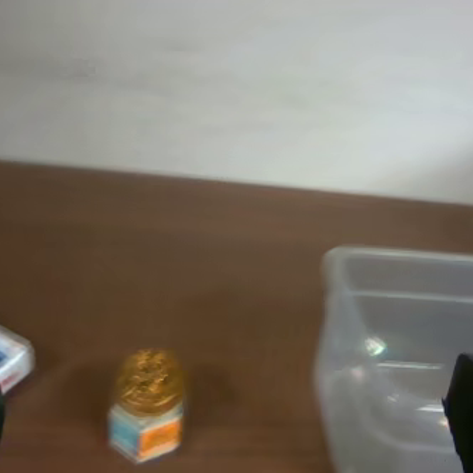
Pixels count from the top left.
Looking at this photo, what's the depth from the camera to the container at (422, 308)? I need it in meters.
0.332 m
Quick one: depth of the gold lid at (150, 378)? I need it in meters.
0.253 m
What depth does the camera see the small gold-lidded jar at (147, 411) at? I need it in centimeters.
24.3 cm
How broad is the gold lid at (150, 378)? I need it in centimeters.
3.5 cm
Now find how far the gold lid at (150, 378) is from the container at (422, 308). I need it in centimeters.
20.0 cm
